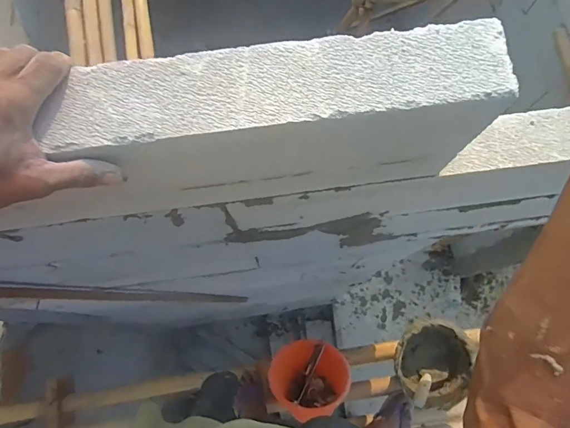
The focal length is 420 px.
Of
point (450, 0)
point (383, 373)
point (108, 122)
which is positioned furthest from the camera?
point (450, 0)

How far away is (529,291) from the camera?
1.075ft

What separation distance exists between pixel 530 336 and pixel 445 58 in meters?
0.231

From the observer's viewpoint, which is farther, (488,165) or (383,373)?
(383,373)

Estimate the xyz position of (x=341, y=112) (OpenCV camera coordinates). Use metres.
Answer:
(0.046, -0.082, 0.337)

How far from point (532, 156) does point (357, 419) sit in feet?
3.825

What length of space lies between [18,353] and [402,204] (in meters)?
1.747

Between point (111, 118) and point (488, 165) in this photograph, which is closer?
point (111, 118)

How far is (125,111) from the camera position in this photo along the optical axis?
0.336 metres

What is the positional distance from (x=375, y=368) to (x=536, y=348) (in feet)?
3.993

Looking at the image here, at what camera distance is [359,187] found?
53.7 centimetres

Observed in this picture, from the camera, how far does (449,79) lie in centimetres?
34.2

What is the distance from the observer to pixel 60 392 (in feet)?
4.641

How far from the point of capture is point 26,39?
80.63 inches

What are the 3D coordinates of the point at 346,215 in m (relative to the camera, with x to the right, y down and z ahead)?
(0.099, 0.002, 0.675)

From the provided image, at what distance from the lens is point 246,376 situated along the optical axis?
1.423m

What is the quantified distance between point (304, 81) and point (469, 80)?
134mm

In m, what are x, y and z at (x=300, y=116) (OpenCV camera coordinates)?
(0.013, -0.078, 0.335)

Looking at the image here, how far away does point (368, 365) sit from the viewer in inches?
57.67

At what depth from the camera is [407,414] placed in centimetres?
136.9

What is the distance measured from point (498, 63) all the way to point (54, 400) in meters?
1.624

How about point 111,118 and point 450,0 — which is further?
point 450,0

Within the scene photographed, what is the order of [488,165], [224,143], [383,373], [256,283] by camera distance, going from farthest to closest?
[256,283], [383,373], [488,165], [224,143]
